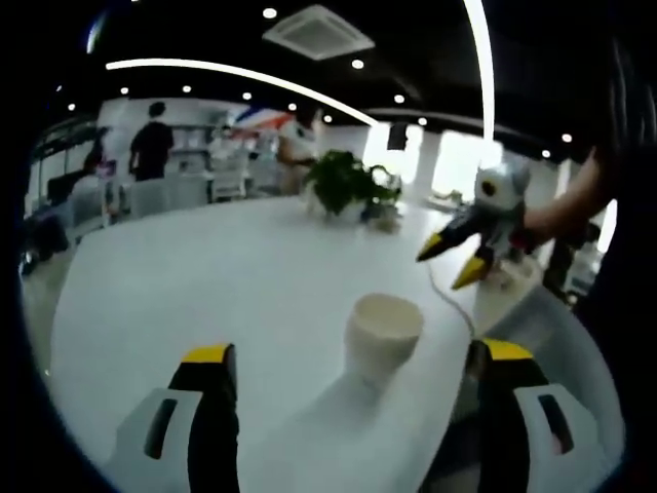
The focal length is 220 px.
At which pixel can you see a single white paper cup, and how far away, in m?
(381, 334), 0.179 m

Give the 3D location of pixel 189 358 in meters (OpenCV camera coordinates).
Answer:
(-0.076, 0.050, 0.073)

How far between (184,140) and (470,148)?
6535 mm

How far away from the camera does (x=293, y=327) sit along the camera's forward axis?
0.32 metres

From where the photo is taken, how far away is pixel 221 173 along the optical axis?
8.138ft

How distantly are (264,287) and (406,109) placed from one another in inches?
207.41

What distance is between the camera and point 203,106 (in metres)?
3.18

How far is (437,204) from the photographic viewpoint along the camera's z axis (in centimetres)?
329.4

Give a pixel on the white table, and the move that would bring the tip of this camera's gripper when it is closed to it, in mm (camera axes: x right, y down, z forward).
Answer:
[205,287], offset (-284, 18, 238)

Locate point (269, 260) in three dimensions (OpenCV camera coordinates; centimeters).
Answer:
(-20.0, 2.0, 52.0)

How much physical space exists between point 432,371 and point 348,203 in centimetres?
72.9

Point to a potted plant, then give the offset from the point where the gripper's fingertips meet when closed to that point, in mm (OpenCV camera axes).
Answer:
(344, 185), offset (-18, -309, 693)

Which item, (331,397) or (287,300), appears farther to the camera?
(287,300)

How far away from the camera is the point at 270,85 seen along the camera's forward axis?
4.05 metres

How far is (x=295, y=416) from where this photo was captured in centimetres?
18.3

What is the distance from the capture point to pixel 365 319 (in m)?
0.20

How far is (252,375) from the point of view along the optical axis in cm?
22.1

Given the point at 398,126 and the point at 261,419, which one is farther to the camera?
the point at 398,126

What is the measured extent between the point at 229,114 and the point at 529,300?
5755 mm

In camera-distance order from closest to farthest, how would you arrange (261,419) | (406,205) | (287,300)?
(261,419)
(287,300)
(406,205)
